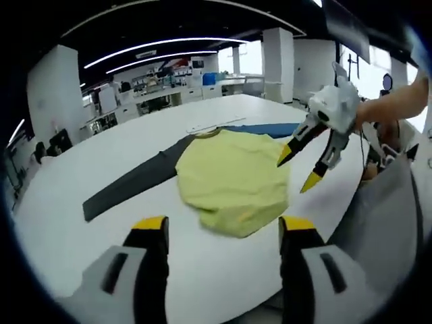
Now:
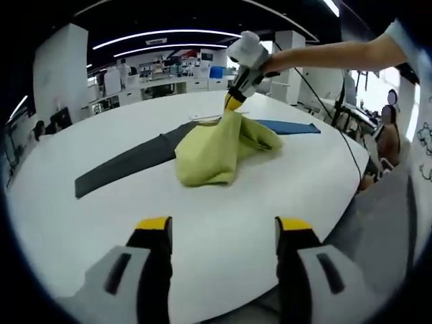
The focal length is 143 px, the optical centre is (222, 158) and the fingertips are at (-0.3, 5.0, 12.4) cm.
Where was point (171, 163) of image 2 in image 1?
[173, 180]
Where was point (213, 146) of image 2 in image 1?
[213, 158]
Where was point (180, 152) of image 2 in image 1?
[181, 168]
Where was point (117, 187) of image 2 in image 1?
[124, 208]
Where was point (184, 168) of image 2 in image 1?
[186, 184]
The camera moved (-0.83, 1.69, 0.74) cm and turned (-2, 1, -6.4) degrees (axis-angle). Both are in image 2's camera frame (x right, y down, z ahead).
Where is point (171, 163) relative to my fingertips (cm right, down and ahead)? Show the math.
In image 1: (173, 180)
Lens distortion: small
With the camera's turn undone = (173, 180) rotated by (2, -1, 6.4) degrees = (169, 169)
Shift in y = 169 - 163 = 6 px, too small to triangulate
Depth by eye ≈ 33.0 cm
Right of the camera ≈ -12.3 cm
Down from the camera ≈ 1.1 cm
Offset = (right, down, depth) - fingertips = (-12.3, 1.1, 33.0) - (-0.3, 5.0, 12.4) = (-12.0, -3.9, 20.6) cm
Is that point where the fingertips would close? no
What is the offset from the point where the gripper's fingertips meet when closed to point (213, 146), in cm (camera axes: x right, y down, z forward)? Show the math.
In image 1: (213, 158)
Lens distortion: small
With the camera's turn undone = (213, 158) rotated by (2, -1, 6.4) degrees = (211, 152)
Shift in y = 152 - 146 = 6 px, too small to triangulate
Depth by eye ≈ 30.5 cm
Right of the camera = (x - centre x) * depth / focal length = (213 - 222) * 30.5 / 143 = -1.9 cm
Down from the camera = (y - centre y) * depth / focal length = (146 - 158) * 30.5 / 143 = -2.6 cm
Offset = (right, down, depth) - fingertips = (-1.9, -2.6, 30.5) - (-0.3, 5.0, 12.4) = (-1.6, -7.6, 18.1) cm
Is that point where the fingertips would close? no
